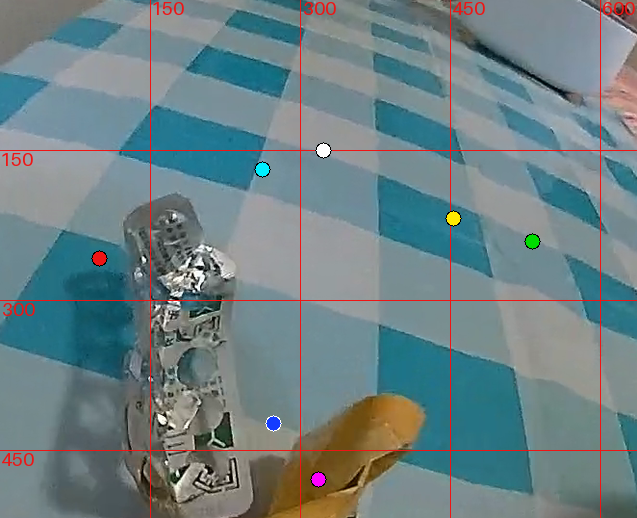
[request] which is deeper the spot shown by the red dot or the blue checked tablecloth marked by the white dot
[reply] the blue checked tablecloth marked by the white dot
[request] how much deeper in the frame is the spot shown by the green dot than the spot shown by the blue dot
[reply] 5.7 in
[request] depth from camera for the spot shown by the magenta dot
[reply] 3.5 in
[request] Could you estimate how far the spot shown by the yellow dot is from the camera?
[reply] 11.3 in
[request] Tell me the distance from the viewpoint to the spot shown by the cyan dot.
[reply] 10.2 in
